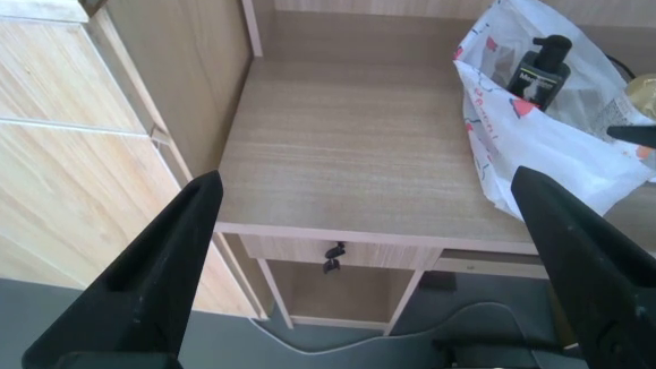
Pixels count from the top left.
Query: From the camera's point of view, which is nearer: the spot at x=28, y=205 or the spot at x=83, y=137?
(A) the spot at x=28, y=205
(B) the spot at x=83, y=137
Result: (B)
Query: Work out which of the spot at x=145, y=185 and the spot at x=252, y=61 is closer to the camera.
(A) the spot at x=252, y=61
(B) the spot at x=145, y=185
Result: (B)
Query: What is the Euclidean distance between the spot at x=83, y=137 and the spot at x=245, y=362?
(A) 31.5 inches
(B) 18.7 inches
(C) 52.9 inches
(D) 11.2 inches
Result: (A)
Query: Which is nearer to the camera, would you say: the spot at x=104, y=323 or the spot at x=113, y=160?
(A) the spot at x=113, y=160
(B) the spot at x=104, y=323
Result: (B)
